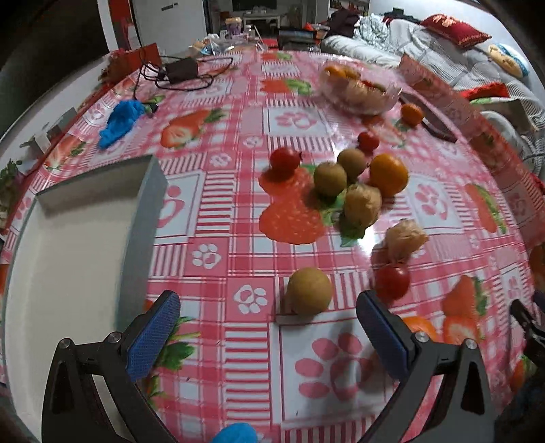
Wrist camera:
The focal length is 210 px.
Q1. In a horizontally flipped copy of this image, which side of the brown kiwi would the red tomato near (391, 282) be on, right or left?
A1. left

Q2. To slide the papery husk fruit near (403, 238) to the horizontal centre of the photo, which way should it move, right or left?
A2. left

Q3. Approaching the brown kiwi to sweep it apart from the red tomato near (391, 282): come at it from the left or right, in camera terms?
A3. right

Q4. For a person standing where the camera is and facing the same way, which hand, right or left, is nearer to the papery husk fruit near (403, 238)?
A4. right

